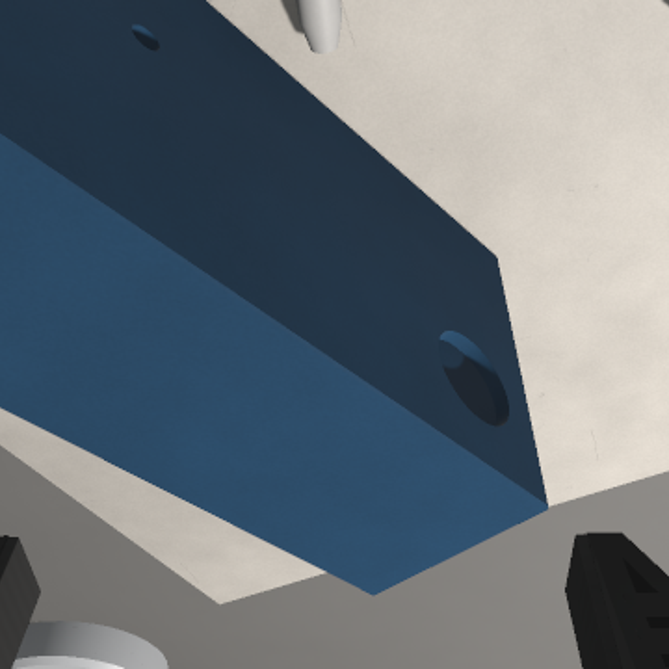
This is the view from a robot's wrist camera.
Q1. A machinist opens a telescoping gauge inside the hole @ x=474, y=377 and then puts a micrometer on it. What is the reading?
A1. 0.025 m.

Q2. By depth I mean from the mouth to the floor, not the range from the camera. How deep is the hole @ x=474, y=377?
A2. 0.004 m.

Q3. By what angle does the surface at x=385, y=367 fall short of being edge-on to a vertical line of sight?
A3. 0 degrees.

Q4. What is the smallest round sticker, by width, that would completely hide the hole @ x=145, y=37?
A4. 0.006 m.

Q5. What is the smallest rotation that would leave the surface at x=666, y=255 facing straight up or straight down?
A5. 0 degrees.

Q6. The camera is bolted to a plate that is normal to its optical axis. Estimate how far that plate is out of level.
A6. 44 degrees.

